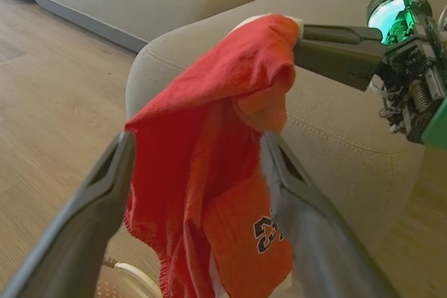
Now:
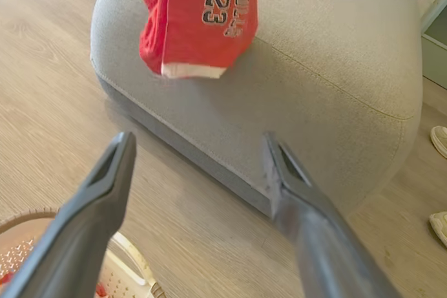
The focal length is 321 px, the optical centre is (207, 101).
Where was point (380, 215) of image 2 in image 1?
[424, 248]
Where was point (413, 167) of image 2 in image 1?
out of view
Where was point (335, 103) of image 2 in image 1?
[322, 146]
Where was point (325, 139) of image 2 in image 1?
[321, 179]
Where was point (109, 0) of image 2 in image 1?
[134, 81]
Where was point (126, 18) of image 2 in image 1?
[148, 93]
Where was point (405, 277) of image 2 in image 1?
out of view
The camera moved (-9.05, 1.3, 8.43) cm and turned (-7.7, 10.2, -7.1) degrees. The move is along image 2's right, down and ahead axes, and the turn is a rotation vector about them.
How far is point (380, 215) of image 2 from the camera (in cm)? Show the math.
In image 1: (424, 248)
Lens distortion: too large to triangulate
Depth ≈ 76.3 cm
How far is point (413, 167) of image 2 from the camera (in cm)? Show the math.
In image 1: out of view, so can't triangulate
Depth ≈ 95.1 cm
